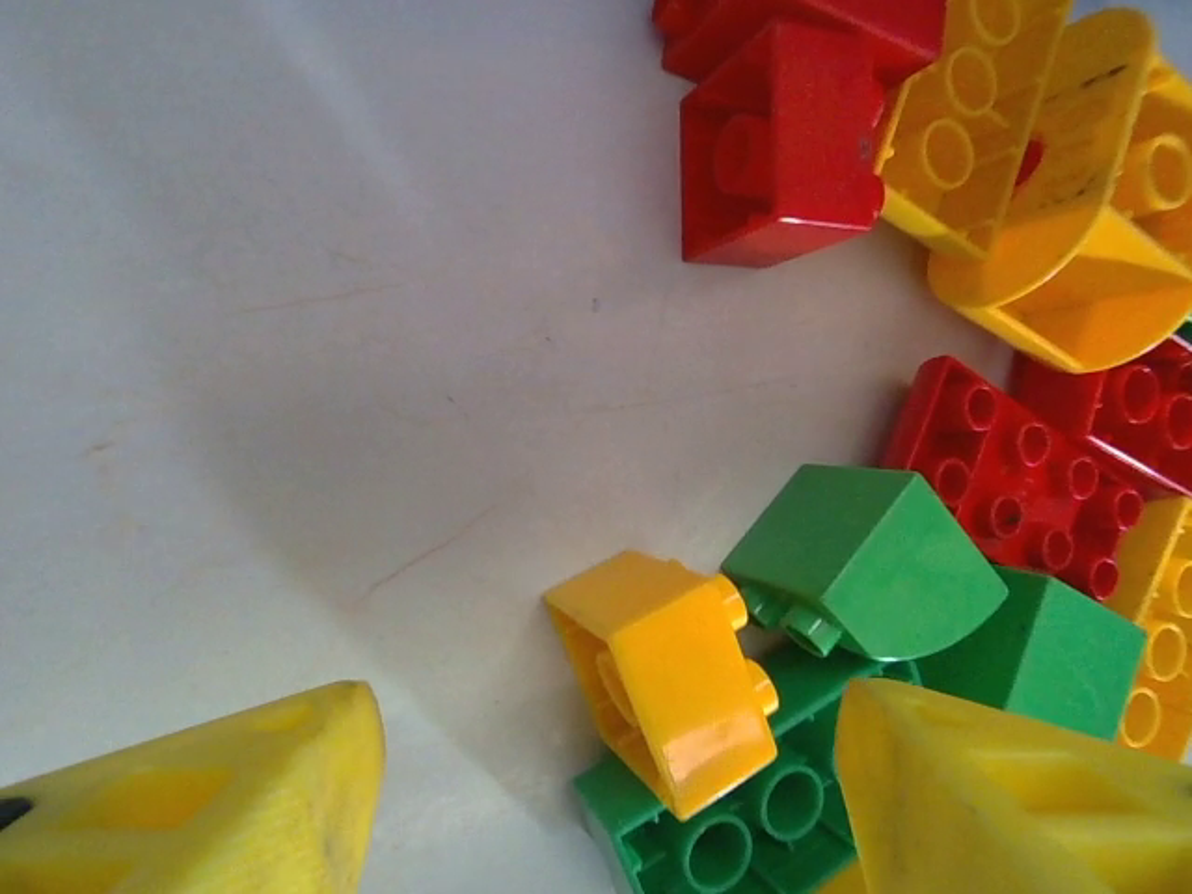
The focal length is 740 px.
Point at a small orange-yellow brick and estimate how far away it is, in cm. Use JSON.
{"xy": [663, 680], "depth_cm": 10.7}
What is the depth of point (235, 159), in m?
0.11
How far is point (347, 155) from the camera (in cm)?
11.9
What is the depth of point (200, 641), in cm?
11.2
